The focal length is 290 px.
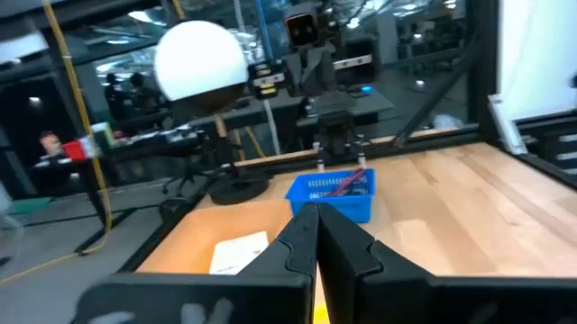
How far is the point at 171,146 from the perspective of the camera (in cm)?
218.5

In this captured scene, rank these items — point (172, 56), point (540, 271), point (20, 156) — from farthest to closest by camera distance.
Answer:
1. point (20, 156)
2. point (172, 56)
3. point (540, 271)

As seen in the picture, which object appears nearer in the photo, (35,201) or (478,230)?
(478,230)

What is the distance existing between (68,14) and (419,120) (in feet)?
12.207

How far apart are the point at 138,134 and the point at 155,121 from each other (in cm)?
54.8

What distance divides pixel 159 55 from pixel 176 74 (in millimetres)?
54

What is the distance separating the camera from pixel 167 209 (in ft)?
2.277

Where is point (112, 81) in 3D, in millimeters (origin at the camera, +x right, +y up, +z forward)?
(-2132, 998, 3444)

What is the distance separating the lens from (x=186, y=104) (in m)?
0.636

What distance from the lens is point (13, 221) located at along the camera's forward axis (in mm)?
3670

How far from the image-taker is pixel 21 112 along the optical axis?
3727 millimetres

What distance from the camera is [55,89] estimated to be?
11.860 feet

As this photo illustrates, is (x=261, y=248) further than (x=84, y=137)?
No

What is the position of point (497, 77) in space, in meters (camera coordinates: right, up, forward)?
(0.470, 0.199, 0.659)

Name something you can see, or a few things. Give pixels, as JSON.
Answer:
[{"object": "dark red cord", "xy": [351, 179]}]

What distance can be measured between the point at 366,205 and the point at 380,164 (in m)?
0.274

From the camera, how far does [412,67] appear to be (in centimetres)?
305.3

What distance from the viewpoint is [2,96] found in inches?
145.35
